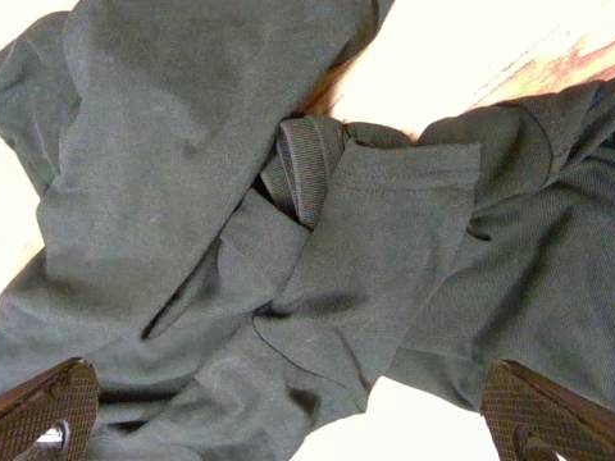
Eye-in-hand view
(1) Please compare the spot at 520,432 and the spot at 528,104 and say which is nearer to the camera.
Solution: The spot at 520,432.
(2) Please compare the spot at 324,196 and the spot at 114,133 and say which is nearer to the camera.
Solution: The spot at 324,196.
(3) Please compare the spot at 369,238 and the spot at 346,36 and say which is nearer to the camera.
Solution: The spot at 369,238.
(4) what is distance of the spot at 297,156 to the camera
I need it in cm. No need to be exact.
Solution: 18 cm.
(5) How far is the spot at 520,432 from the spot at 324,196? I need it in cm. No need to be exact.
Solution: 12 cm.
